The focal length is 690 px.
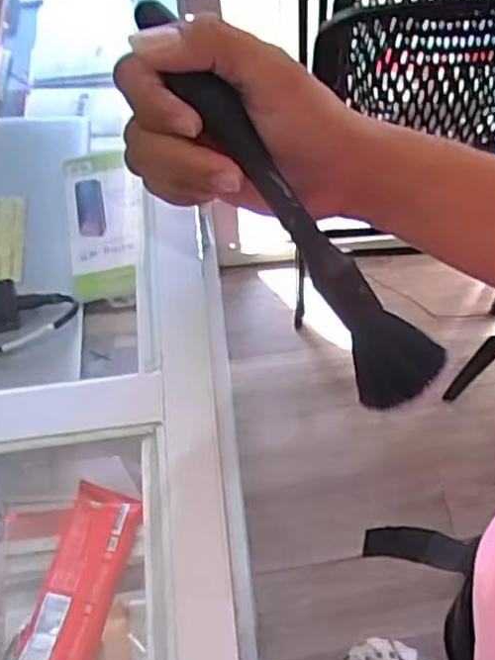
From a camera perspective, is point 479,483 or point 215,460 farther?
point 479,483

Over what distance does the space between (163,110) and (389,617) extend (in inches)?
48.63

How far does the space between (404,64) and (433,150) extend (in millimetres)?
844

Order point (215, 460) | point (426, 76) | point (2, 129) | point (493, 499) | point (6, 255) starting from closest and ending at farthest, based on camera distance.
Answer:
point (215, 460), point (6, 255), point (2, 129), point (426, 76), point (493, 499)

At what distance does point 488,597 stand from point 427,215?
0.218 m

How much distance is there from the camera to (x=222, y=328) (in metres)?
1.533

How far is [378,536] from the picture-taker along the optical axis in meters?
0.774

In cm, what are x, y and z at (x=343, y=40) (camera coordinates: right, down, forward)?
(14.7, -44.8, 103.0)

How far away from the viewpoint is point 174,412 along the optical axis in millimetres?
346

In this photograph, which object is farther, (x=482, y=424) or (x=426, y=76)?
(x=482, y=424)

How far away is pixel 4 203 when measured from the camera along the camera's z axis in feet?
2.175

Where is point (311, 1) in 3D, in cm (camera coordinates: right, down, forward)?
(10.6, -54.8, 111.1)

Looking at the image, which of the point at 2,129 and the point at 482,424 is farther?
the point at 482,424

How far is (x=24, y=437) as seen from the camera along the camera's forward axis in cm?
34.7

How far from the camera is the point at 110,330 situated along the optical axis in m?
0.639

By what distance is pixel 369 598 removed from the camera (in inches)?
52.19

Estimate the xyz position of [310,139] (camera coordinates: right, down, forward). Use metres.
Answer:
(0.029, -0.087, 0.309)

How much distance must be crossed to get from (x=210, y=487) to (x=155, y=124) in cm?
17.1

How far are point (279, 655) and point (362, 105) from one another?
98.1cm

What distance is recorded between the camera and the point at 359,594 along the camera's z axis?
52.21 inches

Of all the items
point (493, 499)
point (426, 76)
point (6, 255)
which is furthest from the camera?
point (493, 499)

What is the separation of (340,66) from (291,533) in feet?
2.852

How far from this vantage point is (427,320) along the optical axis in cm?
151.3
